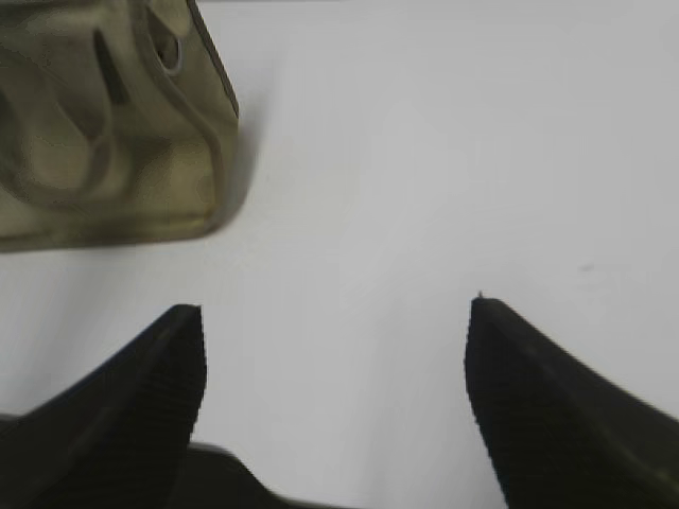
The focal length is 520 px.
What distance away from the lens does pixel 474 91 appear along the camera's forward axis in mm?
513

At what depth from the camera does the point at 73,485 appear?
0.064m

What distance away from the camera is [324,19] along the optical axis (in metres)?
0.633

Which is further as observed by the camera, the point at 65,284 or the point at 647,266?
the point at 65,284

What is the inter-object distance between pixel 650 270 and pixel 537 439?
0.338m

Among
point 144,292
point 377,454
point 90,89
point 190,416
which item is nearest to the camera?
point 190,416

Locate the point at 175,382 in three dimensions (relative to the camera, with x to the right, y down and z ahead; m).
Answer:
(-0.032, 0.029, 0.102)

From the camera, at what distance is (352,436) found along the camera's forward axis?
1.092ft

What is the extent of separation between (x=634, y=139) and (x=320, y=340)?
31.5cm

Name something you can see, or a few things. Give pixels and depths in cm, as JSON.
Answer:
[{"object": "bag", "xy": [106, 127], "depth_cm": 39.0}]

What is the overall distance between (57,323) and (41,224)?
0.316 feet

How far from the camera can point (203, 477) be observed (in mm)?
329

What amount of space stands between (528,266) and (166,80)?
11.68 inches

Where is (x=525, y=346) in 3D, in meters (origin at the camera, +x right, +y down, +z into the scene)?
(0.033, 0.020, 0.095)

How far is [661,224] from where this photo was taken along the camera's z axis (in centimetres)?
39.1

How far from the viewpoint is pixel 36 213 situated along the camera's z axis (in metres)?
0.452

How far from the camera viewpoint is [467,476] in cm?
30.9

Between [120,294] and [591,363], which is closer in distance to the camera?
[591,363]
